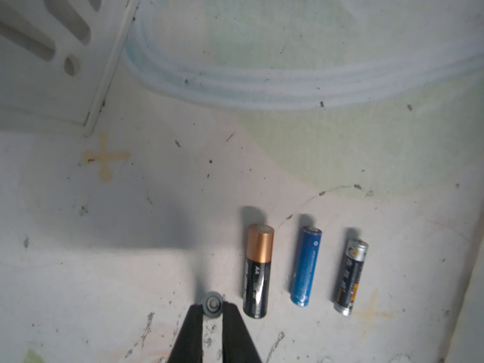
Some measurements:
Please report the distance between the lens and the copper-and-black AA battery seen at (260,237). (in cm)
Looks like 11.2 centimetres.
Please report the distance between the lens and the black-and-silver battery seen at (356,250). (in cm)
Looks like 12.2 centimetres.
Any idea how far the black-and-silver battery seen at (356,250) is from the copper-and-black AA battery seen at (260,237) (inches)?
About 2.3 inches, straight-line.
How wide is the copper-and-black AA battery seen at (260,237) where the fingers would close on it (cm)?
It measures about 1.3 centimetres.
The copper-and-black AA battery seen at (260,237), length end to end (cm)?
Looks like 5.0 centimetres.
